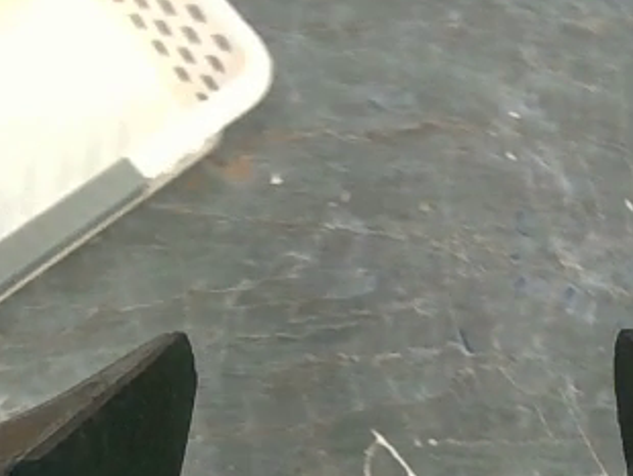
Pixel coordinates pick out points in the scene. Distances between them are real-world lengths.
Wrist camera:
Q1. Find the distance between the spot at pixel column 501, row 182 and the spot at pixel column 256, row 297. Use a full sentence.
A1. Taking depth into account, the spot at pixel column 501, row 182 and the spot at pixel column 256, row 297 are 138 millimetres apart.

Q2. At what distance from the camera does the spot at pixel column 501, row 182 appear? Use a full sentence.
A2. The camera sees the spot at pixel column 501, row 182 at a depth of 397 millimetres.

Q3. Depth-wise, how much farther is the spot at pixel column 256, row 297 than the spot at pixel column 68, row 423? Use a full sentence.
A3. The spot at pixel column 256, row 297 is farther from the camera than the spot at pixel column 68, row 423 by 249 millimetres.

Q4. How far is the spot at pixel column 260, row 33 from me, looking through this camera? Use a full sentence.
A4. Seen from the camera, the spot at pixel column 260, row 33 lies at a depth of 389 millimetres.

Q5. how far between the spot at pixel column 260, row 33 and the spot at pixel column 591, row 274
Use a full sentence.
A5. The spot at pixel column 591, row 274 lies at a distance from the spot at pixel column 260, row 33 of about 203 millimetres.

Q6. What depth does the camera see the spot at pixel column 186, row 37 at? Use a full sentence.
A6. From the viewpoint of this photo, the spot at pixel column 186, row 37 is 326 millimetres away.

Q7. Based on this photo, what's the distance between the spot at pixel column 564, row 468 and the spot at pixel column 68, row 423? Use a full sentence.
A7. Taking depth into account, the spot at pixel column 564, row 468 and the spot at pixel column 68, row 423 are 309 millimetres apart.

